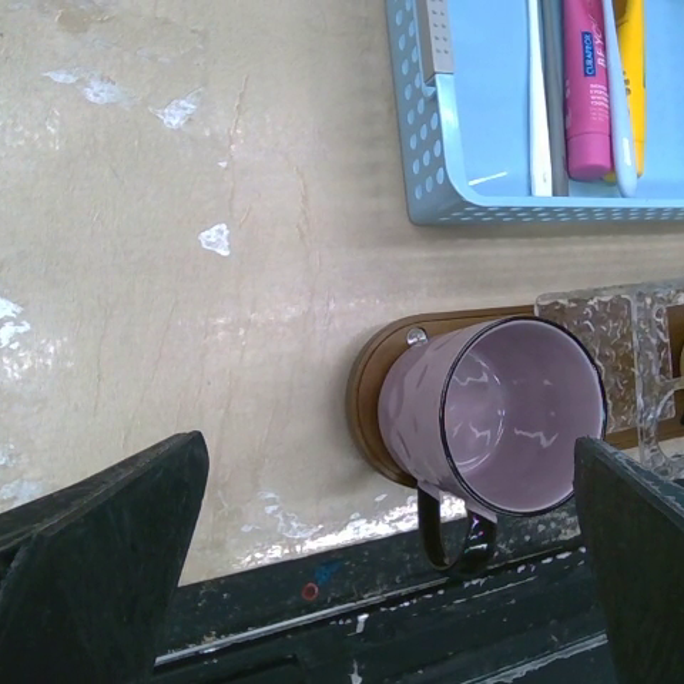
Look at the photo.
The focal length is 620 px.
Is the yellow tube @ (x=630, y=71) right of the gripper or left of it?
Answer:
right
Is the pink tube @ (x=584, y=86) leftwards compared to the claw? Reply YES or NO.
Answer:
NO
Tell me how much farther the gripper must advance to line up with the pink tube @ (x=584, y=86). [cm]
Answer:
31.9 cm
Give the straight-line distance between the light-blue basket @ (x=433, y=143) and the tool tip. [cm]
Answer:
22.0 cm
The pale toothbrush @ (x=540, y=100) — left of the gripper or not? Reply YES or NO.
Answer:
NO
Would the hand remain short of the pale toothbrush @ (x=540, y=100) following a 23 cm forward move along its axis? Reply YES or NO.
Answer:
YES
